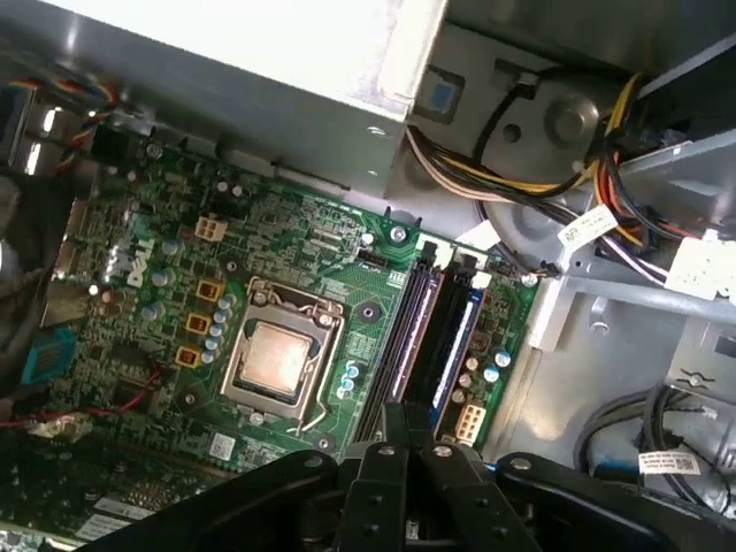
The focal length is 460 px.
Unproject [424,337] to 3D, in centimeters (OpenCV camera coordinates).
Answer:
(2.9, 2.9, 23.6)

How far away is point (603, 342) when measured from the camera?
258 mm

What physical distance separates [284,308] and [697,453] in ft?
0.82

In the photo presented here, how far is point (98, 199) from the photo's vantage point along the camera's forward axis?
23.5 cm

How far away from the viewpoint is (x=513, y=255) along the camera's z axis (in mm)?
234

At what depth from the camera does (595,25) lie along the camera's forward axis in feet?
0.64

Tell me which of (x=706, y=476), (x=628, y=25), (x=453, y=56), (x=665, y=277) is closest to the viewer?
(x=628, y=25)

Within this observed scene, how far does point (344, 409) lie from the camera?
24.3cm

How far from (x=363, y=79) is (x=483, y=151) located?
165 mm

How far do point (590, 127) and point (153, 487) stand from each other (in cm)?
28.7

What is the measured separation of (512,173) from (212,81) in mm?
176

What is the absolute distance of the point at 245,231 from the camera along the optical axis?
0.775ft

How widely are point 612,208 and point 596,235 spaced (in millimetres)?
14

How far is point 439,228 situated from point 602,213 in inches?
3.09

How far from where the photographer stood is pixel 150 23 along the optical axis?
9.1 centimetres

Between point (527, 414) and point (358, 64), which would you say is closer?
point (358, 64)

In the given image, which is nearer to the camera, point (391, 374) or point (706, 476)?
point (391, 374)

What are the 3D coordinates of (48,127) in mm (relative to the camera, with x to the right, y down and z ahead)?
(-137, -66, 192)

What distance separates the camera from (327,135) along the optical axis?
0.426 feet

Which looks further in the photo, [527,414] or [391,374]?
[527,414]

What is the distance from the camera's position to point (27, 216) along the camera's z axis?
0.542 feet

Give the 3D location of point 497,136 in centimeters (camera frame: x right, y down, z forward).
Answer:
(6.9, -7.7, 24.2)

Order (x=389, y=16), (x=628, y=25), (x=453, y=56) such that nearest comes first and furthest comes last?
(x=389, y=16) < (x=628, y=25) < (x=453, y=56)
